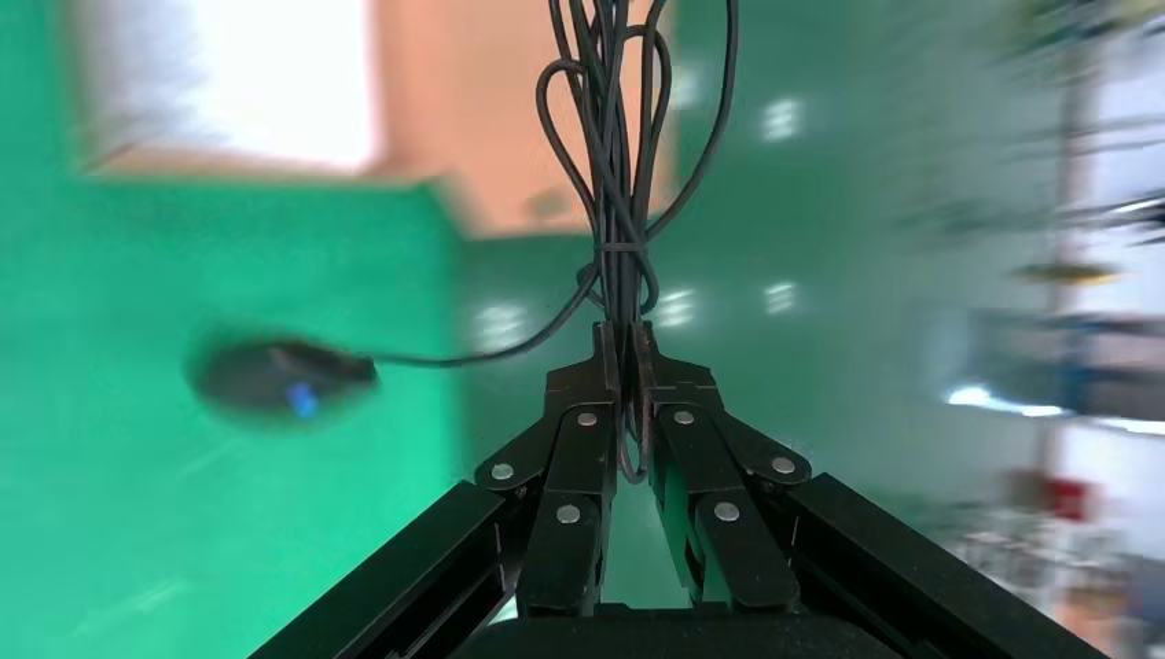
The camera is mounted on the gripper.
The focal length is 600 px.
<question>I'd like to know the width of the mouse at 280,376.</question>
<answer>The breadth of the mouse at 280,376 is about 4.9 centimetres.</answer>
<question>Need to know how long the mouse at 280,376 is before moving on.</question>
<answer>End to end, the mouse at 280,376 spans about 10.9 centimetres.</answer>
<question>How far does the camera sit from the mouse at 280,376?</question>
<answer>The mouse at 280,376 lies at roughly 39.1 centimetres from the camera.</answer>
